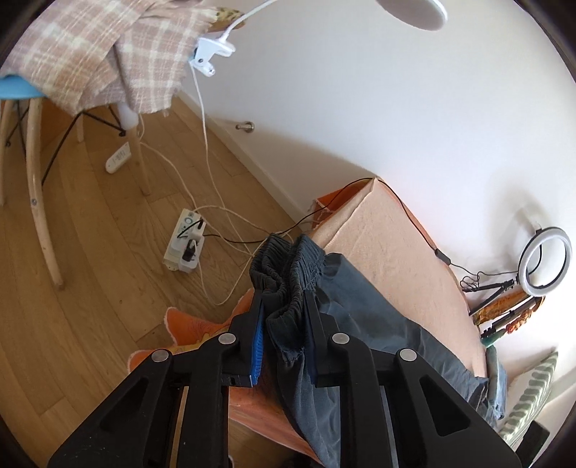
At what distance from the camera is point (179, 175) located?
639mm

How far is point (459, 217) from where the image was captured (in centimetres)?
51.6

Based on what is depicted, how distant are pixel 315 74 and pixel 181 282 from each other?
0.731 meters

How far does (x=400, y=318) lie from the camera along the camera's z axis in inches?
8.10

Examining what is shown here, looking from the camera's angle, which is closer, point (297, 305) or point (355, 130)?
point (297, 305)

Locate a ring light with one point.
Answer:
(543,266)

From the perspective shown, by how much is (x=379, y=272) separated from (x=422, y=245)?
295 mm

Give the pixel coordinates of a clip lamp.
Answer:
(207, 49)

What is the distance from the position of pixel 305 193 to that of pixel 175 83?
60.6 cm

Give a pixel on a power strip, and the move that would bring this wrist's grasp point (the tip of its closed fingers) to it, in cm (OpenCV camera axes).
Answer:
[185, 245], offset (-21.5, -2.1, 32.5)

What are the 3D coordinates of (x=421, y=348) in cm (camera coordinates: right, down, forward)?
(17.2, 13.6, 21.0)

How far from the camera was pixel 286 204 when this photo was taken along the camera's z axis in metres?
0.834

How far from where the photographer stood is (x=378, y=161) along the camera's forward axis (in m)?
0.599

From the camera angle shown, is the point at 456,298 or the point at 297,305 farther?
the point at 456,298

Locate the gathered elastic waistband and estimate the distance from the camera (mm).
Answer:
(288,263), 145 mm

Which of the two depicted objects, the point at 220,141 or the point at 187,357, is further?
the point at 220,141

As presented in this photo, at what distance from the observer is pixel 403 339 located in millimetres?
195

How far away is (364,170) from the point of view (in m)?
0.635

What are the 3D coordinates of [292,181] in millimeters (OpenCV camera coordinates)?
(34, -209, 787)

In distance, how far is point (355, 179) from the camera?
2.181 feet

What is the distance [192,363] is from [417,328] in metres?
0.258

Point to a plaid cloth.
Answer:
(100, 54)
